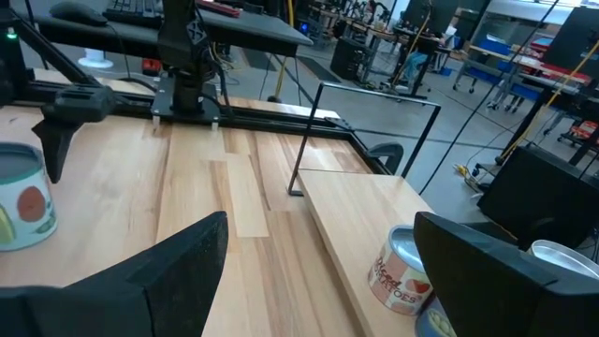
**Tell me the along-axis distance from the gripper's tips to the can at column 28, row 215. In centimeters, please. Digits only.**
16.1

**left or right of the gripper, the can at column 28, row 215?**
left

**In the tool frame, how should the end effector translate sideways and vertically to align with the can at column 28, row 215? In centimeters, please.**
left 27.2 / down 8.9

